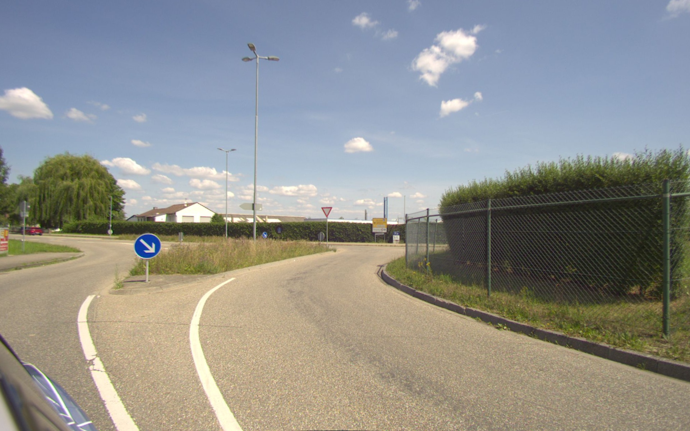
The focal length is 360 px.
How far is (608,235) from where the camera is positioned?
22.6 feet

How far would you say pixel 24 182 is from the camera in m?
70.9

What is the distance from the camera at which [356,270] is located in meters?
14.1

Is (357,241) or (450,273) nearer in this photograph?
(450,273)

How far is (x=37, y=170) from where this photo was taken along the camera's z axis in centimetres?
7061

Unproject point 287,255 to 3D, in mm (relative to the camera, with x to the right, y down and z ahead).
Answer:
(-2500, 1926, 17227)

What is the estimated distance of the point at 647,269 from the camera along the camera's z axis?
20.7 ft

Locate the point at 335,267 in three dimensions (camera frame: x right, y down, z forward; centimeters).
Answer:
(-20, 215, 1503)

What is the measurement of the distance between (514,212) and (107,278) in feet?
38.2

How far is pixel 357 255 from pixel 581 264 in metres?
15.9

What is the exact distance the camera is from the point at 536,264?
849 centimetres

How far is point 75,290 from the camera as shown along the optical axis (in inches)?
331

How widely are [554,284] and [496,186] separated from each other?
2.88 metres

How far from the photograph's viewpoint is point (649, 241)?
6188 millimetres

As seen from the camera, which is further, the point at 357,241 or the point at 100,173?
the point at 100,173

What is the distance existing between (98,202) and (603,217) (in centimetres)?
8805

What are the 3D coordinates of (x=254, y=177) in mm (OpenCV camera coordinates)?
(-4364, -1810, 18284)

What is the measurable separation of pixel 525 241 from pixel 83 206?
85.2m

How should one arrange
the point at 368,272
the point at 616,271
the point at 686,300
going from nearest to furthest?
the point at 686,300 < the point at 616,271 < the point at 368,272

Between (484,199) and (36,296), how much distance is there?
35.5 feet

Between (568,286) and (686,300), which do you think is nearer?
(686,300)

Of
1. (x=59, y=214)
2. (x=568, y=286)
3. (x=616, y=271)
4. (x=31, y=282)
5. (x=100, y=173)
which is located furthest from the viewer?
(x=100, y=173)

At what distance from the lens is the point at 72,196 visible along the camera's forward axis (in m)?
70.7
